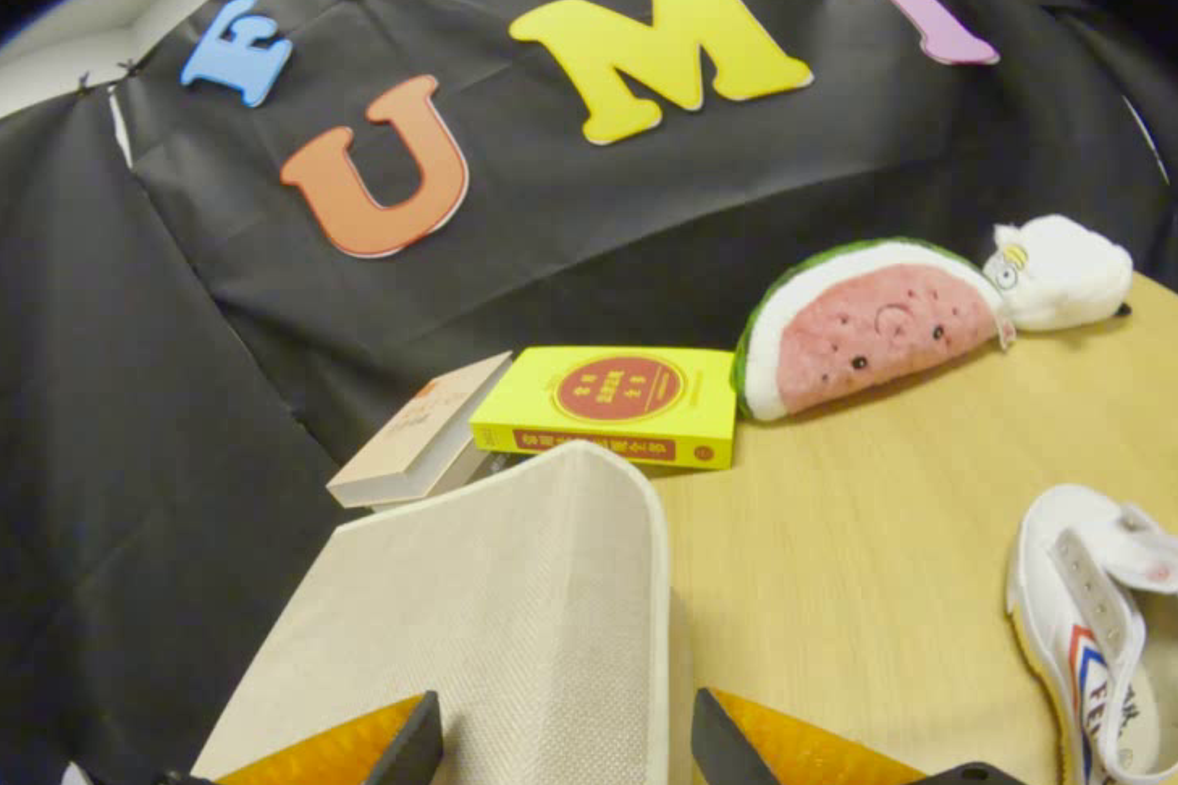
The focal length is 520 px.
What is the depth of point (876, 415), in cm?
43.7
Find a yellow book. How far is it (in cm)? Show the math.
Location: (610, 406)
Edges: (486, 396), (733, 410)
Span in the image = sqrt((733 - 486)^2 + (410 - 396)^2) = 247 px
Physical span ≈ 26.1 cm
Distance = focal length * physical span / span in the image = 520 * 26.1 / 247 = 54.9 cm
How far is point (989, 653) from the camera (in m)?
0.205
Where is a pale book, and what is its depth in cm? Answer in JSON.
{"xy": [419, 433], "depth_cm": 57.8}
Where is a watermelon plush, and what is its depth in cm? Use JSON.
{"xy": [866, 322], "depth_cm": 40.6}
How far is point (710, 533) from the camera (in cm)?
41.5
